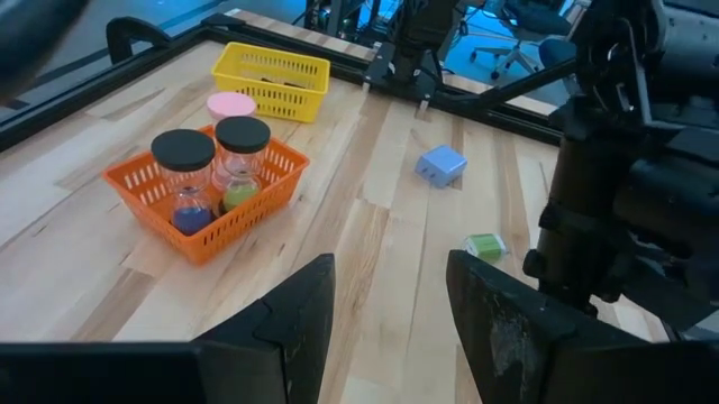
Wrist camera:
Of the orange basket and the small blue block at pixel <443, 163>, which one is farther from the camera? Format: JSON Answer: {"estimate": "small blue block"}
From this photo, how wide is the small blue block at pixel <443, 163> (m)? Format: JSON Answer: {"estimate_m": 0.052}
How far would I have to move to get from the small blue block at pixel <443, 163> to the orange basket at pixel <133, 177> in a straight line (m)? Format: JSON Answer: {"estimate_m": 0.351}
